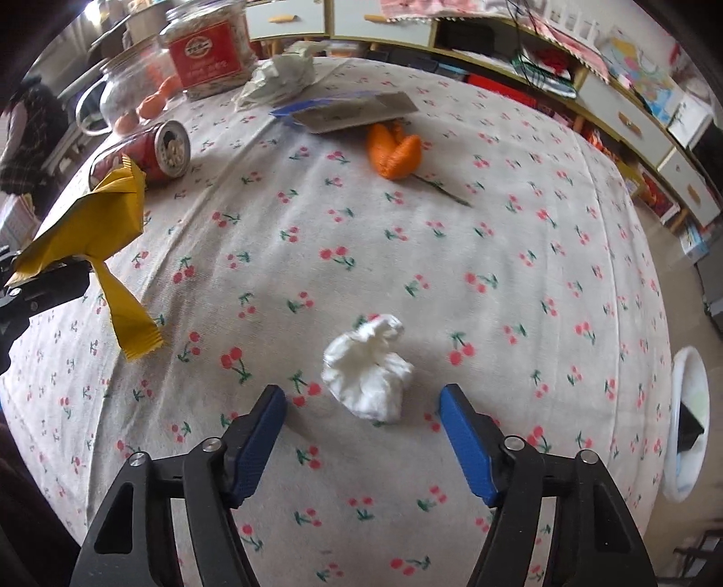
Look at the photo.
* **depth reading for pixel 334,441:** 11 centimetres
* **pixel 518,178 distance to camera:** 17 centimetres
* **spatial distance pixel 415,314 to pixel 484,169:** 13 centimetres
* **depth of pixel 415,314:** 13 centimetres
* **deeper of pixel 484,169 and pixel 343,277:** pixel 484,169
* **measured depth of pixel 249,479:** 7 centimetres
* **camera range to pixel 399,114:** 16 centimetres
